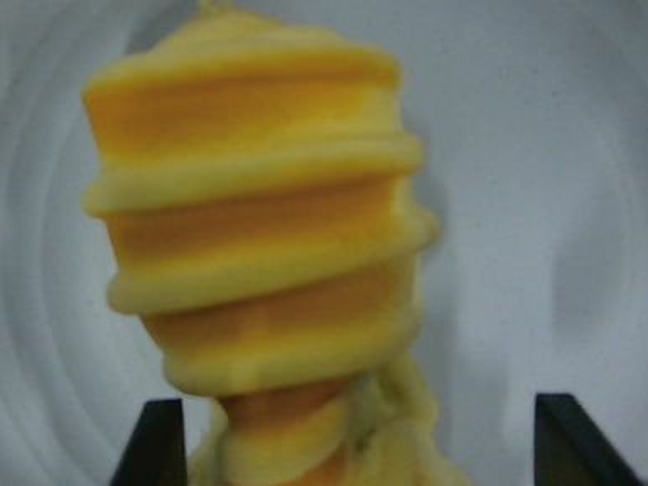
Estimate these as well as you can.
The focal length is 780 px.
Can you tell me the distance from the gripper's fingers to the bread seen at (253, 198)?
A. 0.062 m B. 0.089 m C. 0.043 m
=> A. 0.062 m
